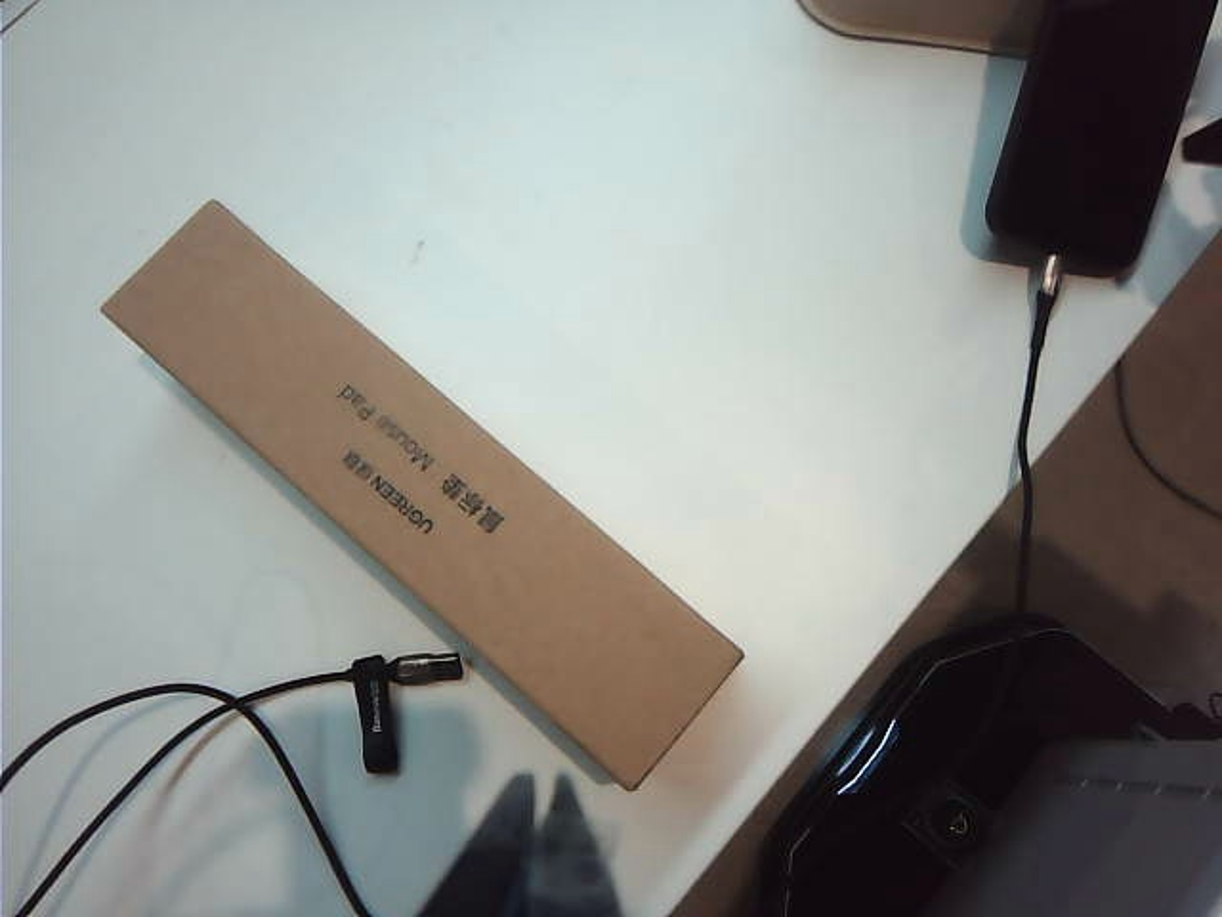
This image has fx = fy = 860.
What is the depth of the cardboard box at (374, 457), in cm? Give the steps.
Actual size ≈ 29.2 cm
Edge pixels: (147, 261), (687, 728)
Size in the image = sqrt((687 - 147)^2 + (728 - 261)^2) = 714 px
Depth = focal length * actual size / size in the image = 860 * 29.2 / 714 = 35.2 cm
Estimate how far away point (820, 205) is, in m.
0.438
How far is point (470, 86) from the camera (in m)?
0.456
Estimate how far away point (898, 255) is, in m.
0.432
